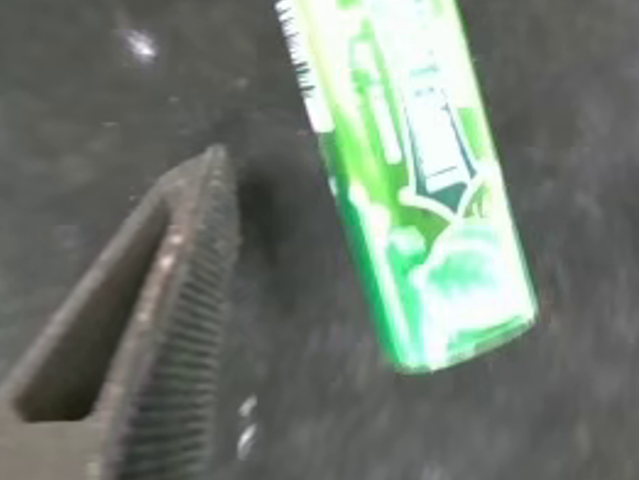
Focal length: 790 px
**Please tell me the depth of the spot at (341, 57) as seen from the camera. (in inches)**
5.2 in

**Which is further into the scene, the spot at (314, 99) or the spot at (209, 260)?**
The spot at (314, 99)

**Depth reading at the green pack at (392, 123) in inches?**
5.3 in

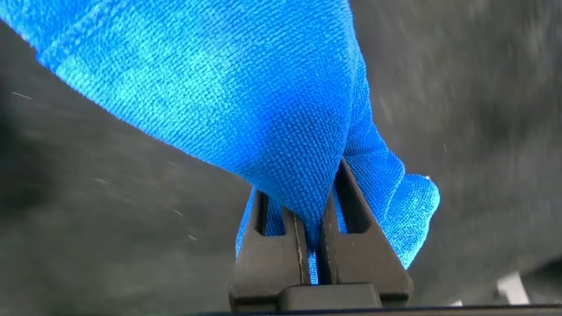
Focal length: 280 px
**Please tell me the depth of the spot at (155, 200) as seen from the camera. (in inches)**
9.0 in

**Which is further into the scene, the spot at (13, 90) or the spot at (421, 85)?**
The spot at (421, 85)

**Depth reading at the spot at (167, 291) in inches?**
9.9 in

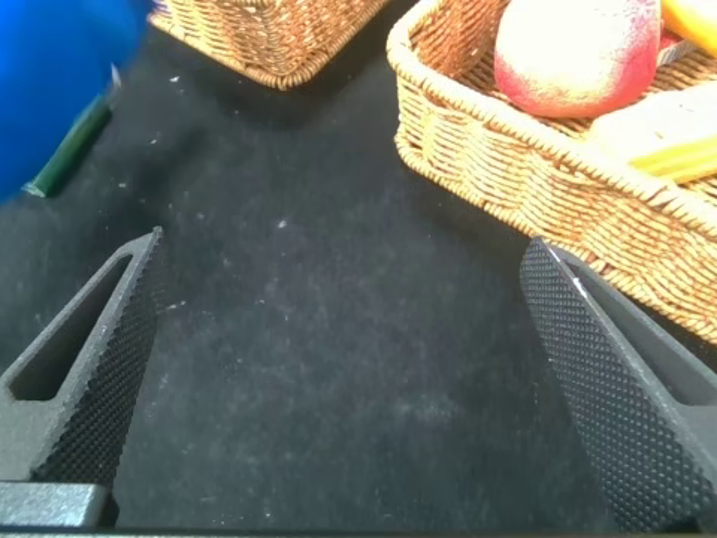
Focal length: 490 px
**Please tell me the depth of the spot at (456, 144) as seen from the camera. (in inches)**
9.3 in

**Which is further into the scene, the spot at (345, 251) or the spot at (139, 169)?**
The spot at (139, 169)

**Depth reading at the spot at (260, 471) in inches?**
8.4 in

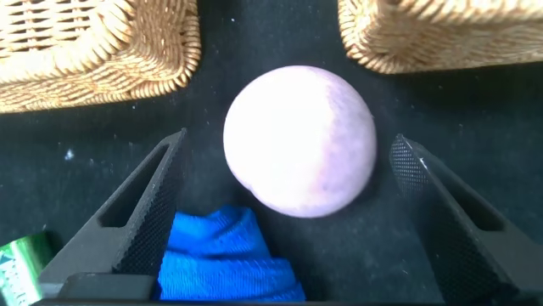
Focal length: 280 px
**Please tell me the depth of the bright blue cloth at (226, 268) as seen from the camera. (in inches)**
5.0 in

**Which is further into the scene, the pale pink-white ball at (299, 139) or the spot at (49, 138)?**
The spot at (49, 138)

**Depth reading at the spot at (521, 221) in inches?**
5.5 in

